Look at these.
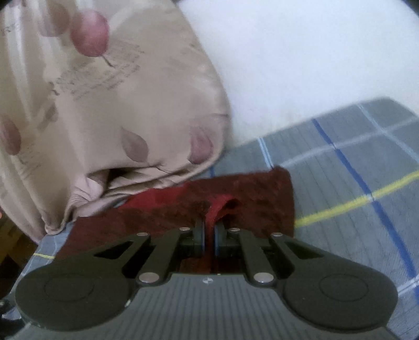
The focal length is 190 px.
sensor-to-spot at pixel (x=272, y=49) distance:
28 centimetres
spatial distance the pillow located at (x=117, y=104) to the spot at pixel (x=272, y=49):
32 centimetres
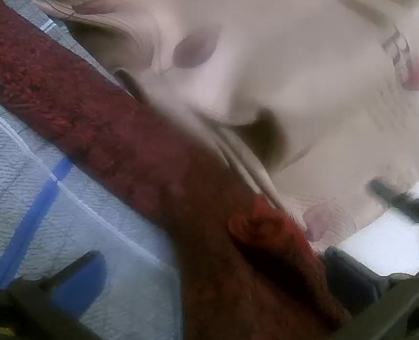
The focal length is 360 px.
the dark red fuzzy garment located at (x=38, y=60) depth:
25 centimetres
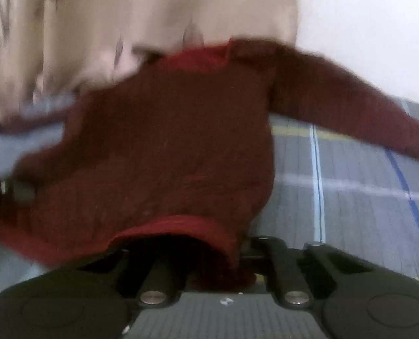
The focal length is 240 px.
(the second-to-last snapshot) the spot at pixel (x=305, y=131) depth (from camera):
53 centimetres
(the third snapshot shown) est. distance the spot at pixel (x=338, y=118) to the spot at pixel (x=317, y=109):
3 centimetres
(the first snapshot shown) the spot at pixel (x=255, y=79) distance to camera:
32 centimetres
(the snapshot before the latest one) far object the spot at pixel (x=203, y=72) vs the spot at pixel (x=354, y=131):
The spot at pixel (x=354, y=131)
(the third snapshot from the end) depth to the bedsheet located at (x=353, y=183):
19 centimetres
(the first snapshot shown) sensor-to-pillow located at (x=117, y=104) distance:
36 centimetres
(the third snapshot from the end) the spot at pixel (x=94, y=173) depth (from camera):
42 centimetres
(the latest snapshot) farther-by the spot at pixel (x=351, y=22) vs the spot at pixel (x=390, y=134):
12 centimetres
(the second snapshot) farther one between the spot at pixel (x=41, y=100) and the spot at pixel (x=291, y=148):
The spot at pixel (x=291, y=148)
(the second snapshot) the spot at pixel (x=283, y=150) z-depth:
54 centimetres
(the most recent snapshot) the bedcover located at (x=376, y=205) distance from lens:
19 centimetres
